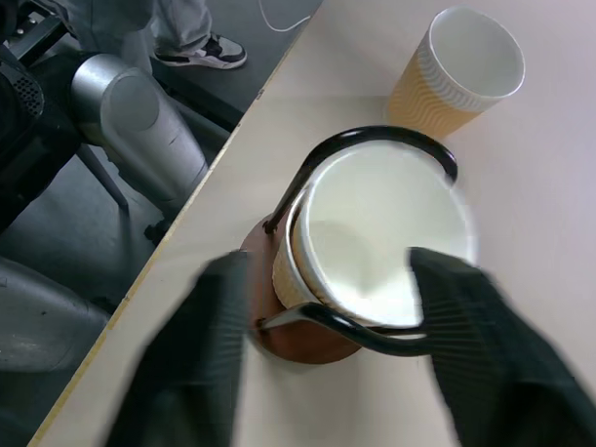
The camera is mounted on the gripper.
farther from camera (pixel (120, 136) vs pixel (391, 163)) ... Pixel (120, 136)
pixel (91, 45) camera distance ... 0.805 m
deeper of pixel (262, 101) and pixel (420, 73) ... Pixel (262, 101)
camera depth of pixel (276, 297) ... 0.230 m
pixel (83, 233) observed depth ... 0.971 m
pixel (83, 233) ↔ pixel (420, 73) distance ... 0.968 m
